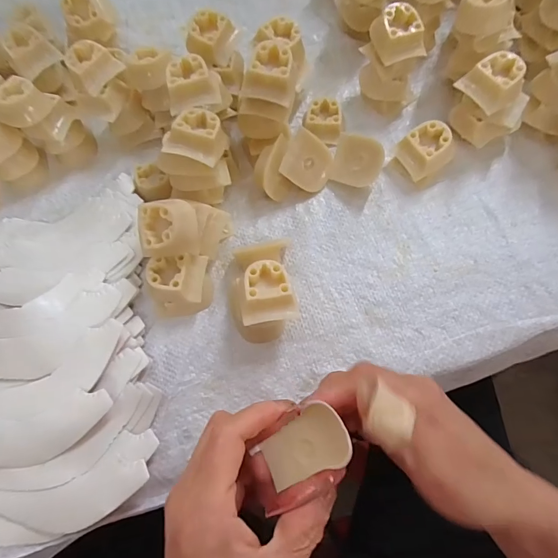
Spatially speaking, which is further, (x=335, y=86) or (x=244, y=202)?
(x=335, y=86)

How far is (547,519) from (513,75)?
29.5cm

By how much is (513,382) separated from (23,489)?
1.056 meters

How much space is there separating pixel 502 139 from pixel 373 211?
0.137m

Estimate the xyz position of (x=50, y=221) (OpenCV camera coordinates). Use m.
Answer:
(-0.202, -0.050, 0.325)

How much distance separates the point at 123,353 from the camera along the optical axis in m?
0.265

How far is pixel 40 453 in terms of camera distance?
24.1 cm

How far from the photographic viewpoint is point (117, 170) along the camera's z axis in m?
0.339

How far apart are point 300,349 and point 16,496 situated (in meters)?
0.214

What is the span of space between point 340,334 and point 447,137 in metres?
0.178

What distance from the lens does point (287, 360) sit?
0.273 m

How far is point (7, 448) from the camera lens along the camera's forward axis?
0.792 feet

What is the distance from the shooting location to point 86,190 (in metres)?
0.332

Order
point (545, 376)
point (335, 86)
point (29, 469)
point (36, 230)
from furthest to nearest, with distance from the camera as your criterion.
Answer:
point (545, 376), point (335, 86), point (36, 230), point (29, 469)

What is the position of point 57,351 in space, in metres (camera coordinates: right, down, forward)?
(-0.158, 0.052, 0.259)

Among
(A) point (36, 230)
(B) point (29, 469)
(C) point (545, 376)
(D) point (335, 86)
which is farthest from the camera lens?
(C) point (545, 376)

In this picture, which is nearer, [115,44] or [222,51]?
[222,51]

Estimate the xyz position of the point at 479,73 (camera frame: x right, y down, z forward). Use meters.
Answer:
(0.151, -0.154, 0.290)

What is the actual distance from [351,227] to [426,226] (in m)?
0.061

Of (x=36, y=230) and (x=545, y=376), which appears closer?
(x=36, y=230)

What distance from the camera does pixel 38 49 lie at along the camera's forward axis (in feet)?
1.052

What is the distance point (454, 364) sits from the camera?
27.2cm

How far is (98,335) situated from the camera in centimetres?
26.2
